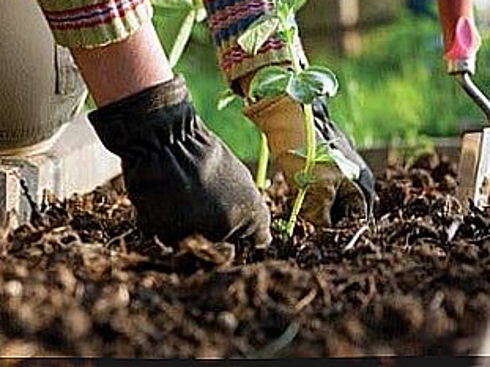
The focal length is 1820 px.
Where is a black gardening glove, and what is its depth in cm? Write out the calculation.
Location: (180, 169)
Opposite edges: (117, 101), (257, 246)
Size in the image = √((257 − 117)² + (246 − 101)²) = 202 px
True size ≈ 15.4 cm
Distance from the camera = focal length × true size / size in the image = 1820 × 15.4 / 202 = 138.8 cm
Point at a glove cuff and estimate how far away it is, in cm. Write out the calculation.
Location: (144, 115)
Opposite edges: (96, 133), (189, 98)
Size in the image = √((189 − 96)² + (133 − 98)²) = 99 px
True size ≈ 7.5 cm
Distance from the camera = focal length × true size / size in the image = 1820 × 7.5 / 99 = 137.9 cm
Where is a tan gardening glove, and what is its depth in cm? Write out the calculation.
Location: (326, 175)
Opposite edges: (263, 100), (361, 216)
Size in the image = √((361 − 263)² + (216 − 100)²) = 152 px
True size ≈ 13.0 cm
Distance from the camera = focal length × true size / size in the image = 1820 × 13.0 / 152 = 155.7 cm
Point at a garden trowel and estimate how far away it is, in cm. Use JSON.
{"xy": [465, 44], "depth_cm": 156.2}
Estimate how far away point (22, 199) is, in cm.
161.1
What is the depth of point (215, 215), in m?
1.396
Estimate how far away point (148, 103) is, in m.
1.372
